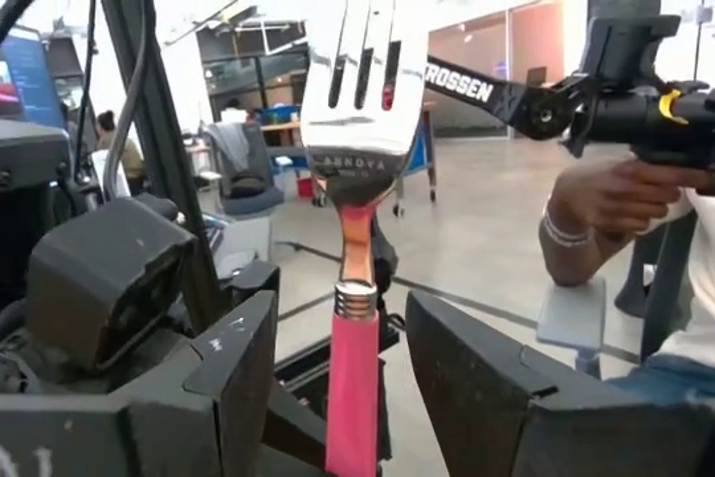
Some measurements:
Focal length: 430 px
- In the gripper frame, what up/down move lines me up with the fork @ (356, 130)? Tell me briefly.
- Go 45 mm up.
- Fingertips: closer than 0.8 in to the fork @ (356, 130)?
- no
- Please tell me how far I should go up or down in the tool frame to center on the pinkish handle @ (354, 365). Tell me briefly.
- You'd move 21 mm down.
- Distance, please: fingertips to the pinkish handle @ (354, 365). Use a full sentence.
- The separation between the fingertips and the pinkish handle @ (354, 365) measures 24 mm.
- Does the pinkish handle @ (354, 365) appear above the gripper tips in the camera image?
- No.
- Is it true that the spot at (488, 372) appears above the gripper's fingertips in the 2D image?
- No.
